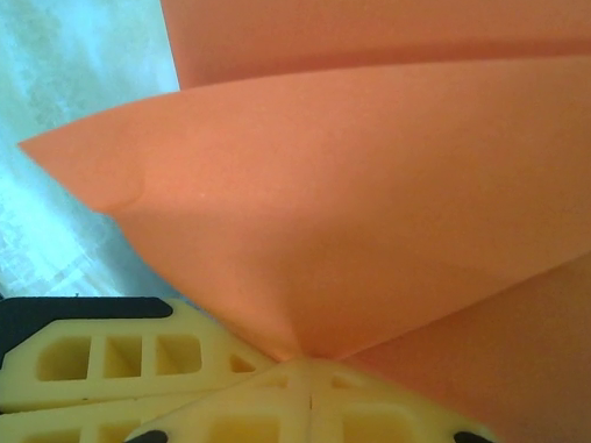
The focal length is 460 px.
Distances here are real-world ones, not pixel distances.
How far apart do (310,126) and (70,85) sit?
0.09 meters

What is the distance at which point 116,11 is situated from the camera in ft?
0.31

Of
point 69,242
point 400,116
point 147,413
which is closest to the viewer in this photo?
point 400,116

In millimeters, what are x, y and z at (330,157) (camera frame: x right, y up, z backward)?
(6, 10, -73)

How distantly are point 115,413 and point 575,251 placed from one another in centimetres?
8.6

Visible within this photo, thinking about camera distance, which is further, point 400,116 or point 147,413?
point 147,413

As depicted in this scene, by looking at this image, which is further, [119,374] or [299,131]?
[119,374]

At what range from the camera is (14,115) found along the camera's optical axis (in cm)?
16.8

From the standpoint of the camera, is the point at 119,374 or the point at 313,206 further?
the point at 119,374

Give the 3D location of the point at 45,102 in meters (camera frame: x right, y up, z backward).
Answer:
(-0.077, 0.037, -0.142)

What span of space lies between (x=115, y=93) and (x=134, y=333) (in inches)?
2.22

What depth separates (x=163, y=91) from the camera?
0.10 meters

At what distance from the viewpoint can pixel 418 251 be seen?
7.4 cm

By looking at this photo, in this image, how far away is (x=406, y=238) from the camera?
0.241 ft

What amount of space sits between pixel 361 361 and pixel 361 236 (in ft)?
0.10

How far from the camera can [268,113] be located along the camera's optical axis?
0.07 m

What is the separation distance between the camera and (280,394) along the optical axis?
0.246 ft

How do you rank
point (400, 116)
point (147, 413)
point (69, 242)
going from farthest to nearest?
point (69, 242), point (147, 413), point (400, 116)

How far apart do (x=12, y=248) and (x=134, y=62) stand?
0.717 ft

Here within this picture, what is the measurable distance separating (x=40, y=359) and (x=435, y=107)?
93mm

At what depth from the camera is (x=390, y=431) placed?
0.234 feet

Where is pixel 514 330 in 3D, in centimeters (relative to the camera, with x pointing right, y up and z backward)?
(3.5, -1.8, -7.3)

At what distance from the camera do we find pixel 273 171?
3.12 inches
